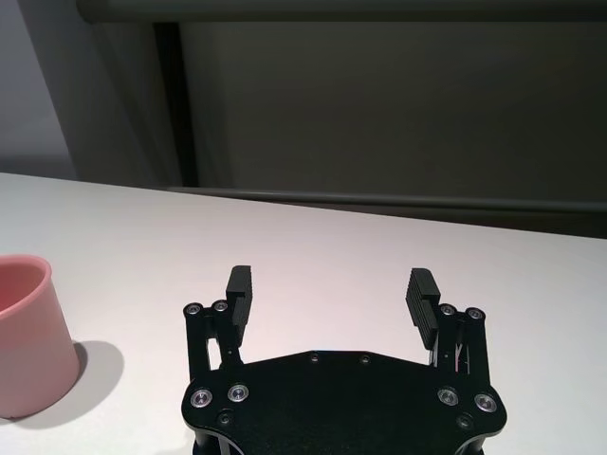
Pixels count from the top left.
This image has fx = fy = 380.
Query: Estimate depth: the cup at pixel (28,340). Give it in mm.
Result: 204 millimetres
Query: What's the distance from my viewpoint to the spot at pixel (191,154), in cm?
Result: 101.6 centimetres
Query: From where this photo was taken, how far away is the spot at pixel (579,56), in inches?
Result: 29.1 inches
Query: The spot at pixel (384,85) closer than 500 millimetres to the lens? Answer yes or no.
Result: no
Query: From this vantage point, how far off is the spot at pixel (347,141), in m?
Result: 0.888 metres
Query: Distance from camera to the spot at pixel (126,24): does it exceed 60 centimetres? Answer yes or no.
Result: yes
